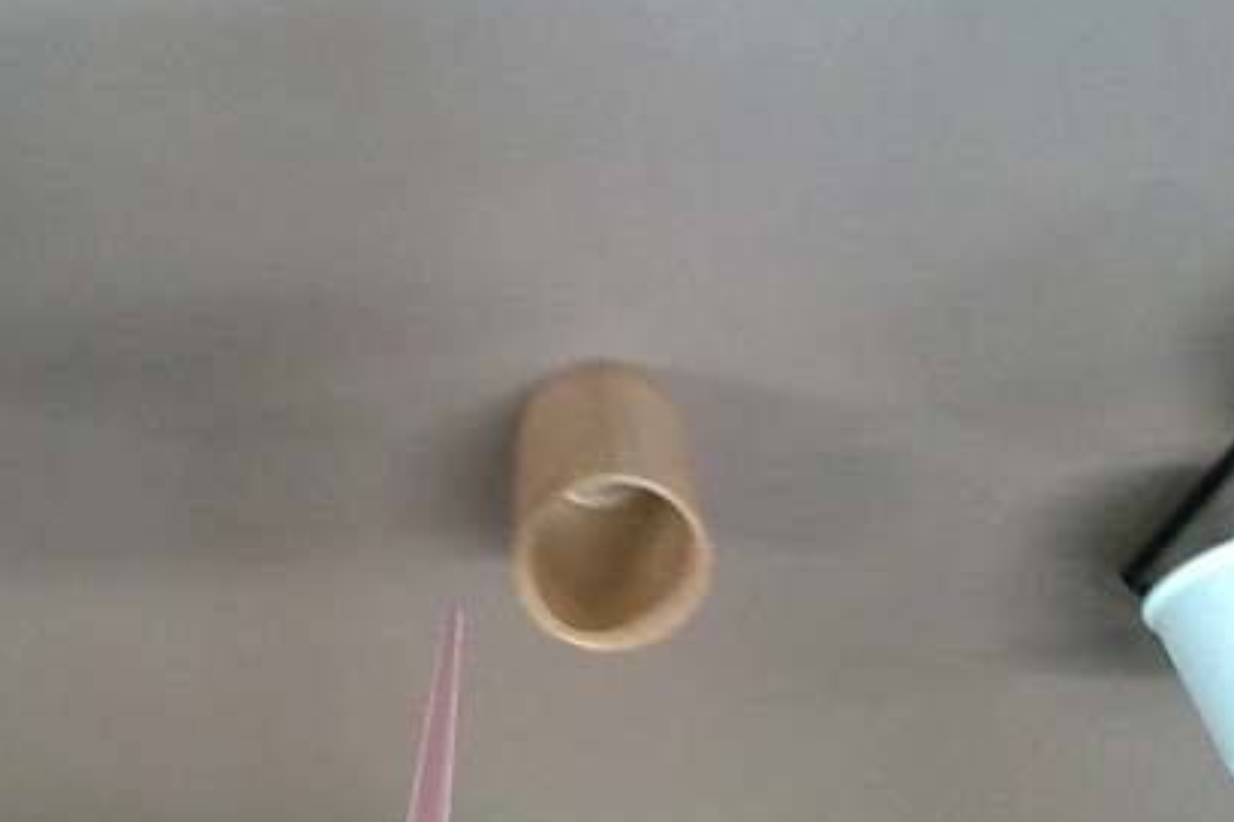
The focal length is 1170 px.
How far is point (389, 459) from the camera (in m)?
0.593
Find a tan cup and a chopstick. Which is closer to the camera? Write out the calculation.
Tan cup: at (612, 519), depth: about 55.5 cm
Chopstick: at (422, 802), depth: about 19.1 cm
Compare the depths: 19.1 < 55.5
Answer: chopstick
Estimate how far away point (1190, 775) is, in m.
0.671
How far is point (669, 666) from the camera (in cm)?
65.0
